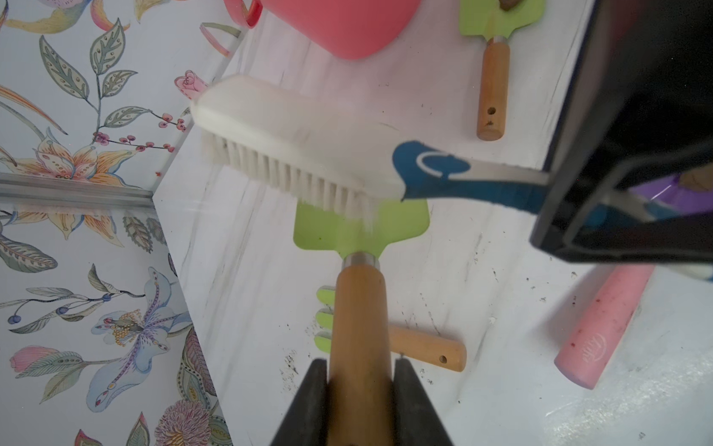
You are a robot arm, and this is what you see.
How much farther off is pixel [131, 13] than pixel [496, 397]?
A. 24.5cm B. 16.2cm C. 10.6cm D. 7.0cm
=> B
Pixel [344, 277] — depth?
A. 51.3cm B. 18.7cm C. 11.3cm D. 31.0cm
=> C
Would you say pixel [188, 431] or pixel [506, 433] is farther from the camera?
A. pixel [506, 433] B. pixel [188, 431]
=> B
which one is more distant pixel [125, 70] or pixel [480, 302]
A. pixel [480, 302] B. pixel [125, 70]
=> B
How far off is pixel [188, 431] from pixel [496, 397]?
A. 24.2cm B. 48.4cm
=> B
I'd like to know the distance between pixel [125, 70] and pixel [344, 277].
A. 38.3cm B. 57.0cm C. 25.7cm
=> B
